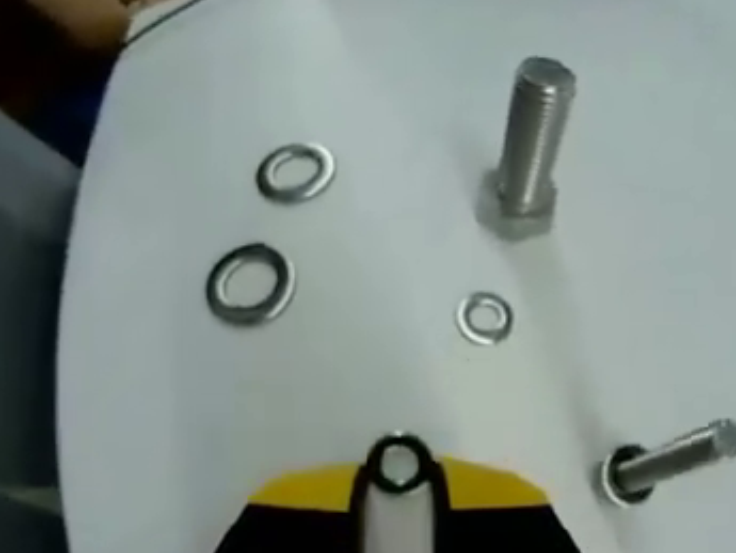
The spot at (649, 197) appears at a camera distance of 17.2 centimeters.
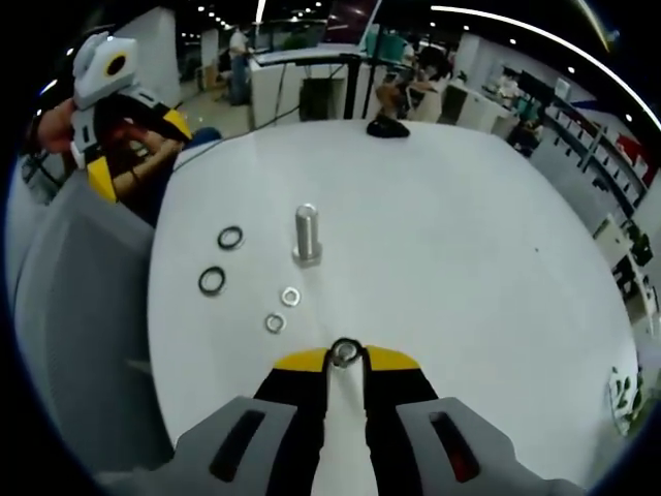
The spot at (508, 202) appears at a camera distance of 35.6 centimeters.
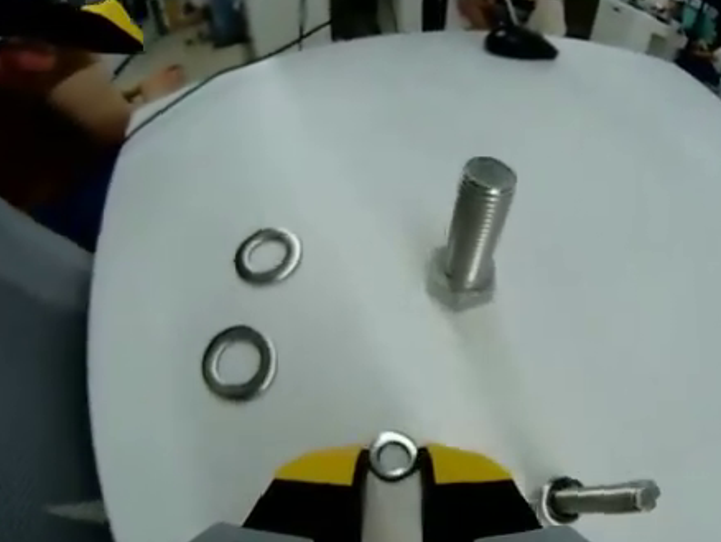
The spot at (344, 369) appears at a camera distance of 13.9 centimeters.
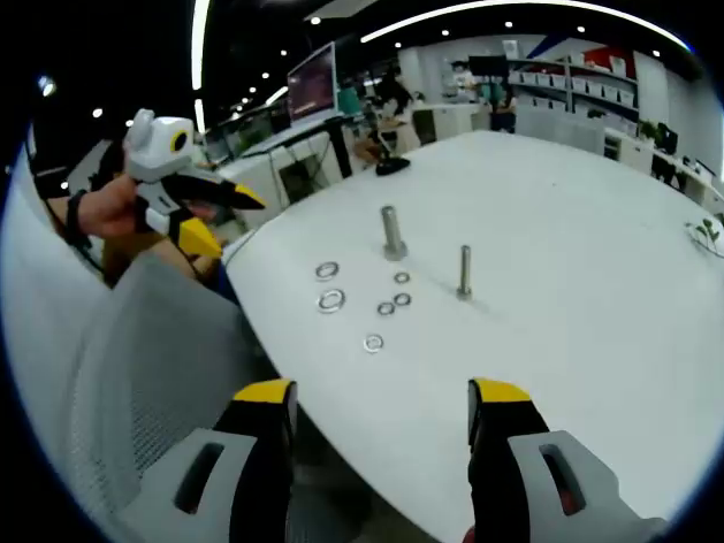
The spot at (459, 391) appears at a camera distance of 16.4 centimeters.
